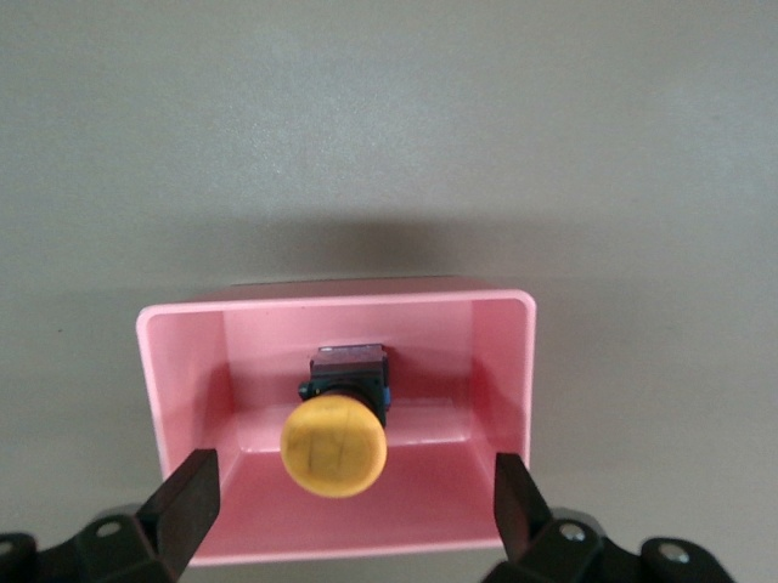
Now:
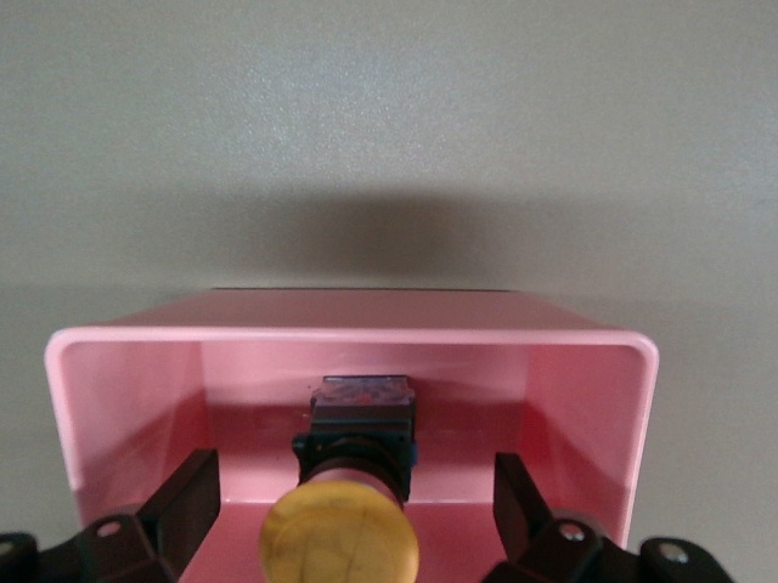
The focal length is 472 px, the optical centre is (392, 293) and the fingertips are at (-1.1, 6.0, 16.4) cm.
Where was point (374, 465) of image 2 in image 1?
[356, 394]
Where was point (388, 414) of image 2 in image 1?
[366, 365]
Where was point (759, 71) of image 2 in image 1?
[627, 98]
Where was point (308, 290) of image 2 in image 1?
[303, 282]
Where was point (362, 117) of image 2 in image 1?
[337, 153]
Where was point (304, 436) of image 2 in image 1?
[306, 383]
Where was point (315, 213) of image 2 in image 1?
[306, 225]
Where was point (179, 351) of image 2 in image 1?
[215, 324]
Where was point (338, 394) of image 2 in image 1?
[330, 357]
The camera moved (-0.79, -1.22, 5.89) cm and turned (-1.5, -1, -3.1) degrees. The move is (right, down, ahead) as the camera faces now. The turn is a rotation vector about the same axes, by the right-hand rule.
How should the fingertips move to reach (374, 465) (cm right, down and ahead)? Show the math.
In image 1: (356, 394)
Lens distortion: small
Corrected for the turn = (356, 394) rotated by (1.5, 1, 3.1) degrees = (359, 379)
Parallax in y = 379 − 465 = -86 px
Pixels from centre = 379 − 293 = 86 px
Depth = (focal length × move down − pixels from centre × move ahead) ÷ parallax = (472 × (-1.22) − 86 × 5.89) ÷ (-86) = (-575.84 − 506.54) ÷ (-86) = -1082.38 ÷ (-86) = 12.6 cm
Right of the camera = (x − centre x) × depth ÷ focal length = (374 − 392) × 12.6 ÷ 472 = -0.5 cm
Down from the camera = (y − centre y) × depth ÷ focal length = (465 − 293) × 12.6 ÷ 472 = 4.6 cm
Offset = (right, down, depth) − fingertips = (-0.5, 4.6, 12.6) − (-1.1, 6.0, 16.4) = (0.6, -1.4, -3.8) cm
Would closing now pinch that exact spot? maybe
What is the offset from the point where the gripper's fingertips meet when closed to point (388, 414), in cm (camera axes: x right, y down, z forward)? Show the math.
In image 1: (366, 365)
Lens distortion: small
Corrected for the turn = (366, 365) rotated by (1.5, 1, 3.1) degrees = (371, 351)
Parallax in y = 351 − 414 = -63 px
Pixels from centre = 351 − 293 = 58 px
Depth = (focal length × move down − pixels from centre × move ahead) ÷ parallax = (472 × (-1.22) − 58 × 5.89) ÷ (-63) = (-575.84 − 341.62) ÷ (-63) = -917.46 ÷ (-63) = 14.6 cm
Right of the camera = (x − centre x) × depth ÷ focal length = (388 − 392) × 14.6 ÷ 472 = -0.1 cm
Down from the camera = (y − centre y) × depth ÷ focal length = (414 − 293) × 14.6 ÷ 472 = 3.7 cm
Offset = (right, down, depth) − fingertips = (-0.1, 3.7, 14.6) − (-1.1, 6.0, 16.4) = (1.0, -2.3, -1.8) cm
Would closing now pinch that exact spot? no
